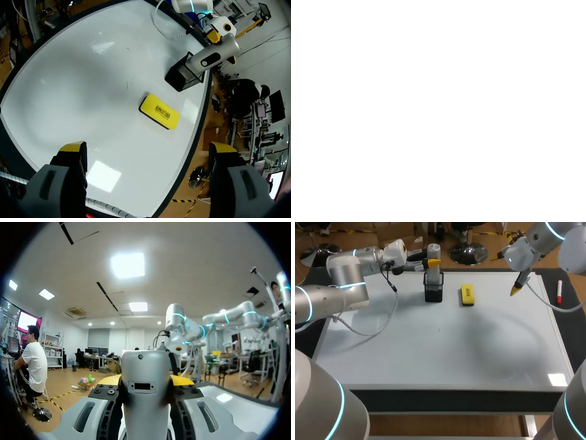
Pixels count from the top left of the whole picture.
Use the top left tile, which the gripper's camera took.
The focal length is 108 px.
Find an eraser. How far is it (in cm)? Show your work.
Pixel: (159, 111)
Edges: (154, 121), (166, 104)
Size in the image = √((166 − 154)² + (121 − 104)²) = 21 px
True size ≈ 5.5 cm
Distance = focal length × true size ÷ size in the image = 108 × 5.5 ÷ 21 = 28.3 cm
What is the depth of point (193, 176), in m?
1.132
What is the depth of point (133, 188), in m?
0.202
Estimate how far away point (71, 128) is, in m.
0.191
